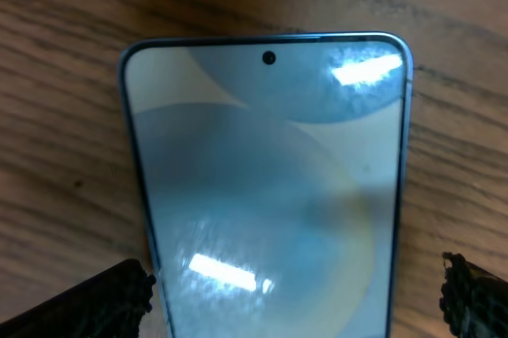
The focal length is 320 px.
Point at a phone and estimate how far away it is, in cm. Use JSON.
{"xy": [269, 118], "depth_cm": 8.6}
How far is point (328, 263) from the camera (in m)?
0.102
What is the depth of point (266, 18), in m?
0.085
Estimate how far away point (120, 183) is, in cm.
9.3
